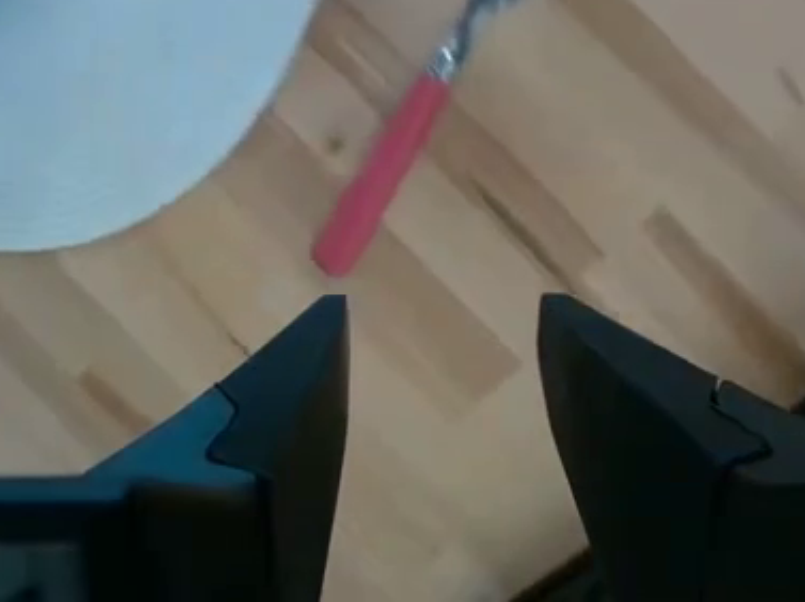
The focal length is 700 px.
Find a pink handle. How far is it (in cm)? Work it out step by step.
Position in the image: (351, 227)
Opposite edges: (326, 272), (436, 77)
Apparent span = √((436 − 326)² + (272 − 77)²) = 224 px
Real span ≈ 9.5 cm
Distance from the camera = focal length × real span ÷ apparent span = 700 × 9.5 ÷ 224 = 29.7 cm
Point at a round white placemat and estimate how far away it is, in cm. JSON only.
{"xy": [9, 129], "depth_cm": 32.5}
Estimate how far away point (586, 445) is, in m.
0.088
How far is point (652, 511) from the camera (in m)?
0.073
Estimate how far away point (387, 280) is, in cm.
30.0
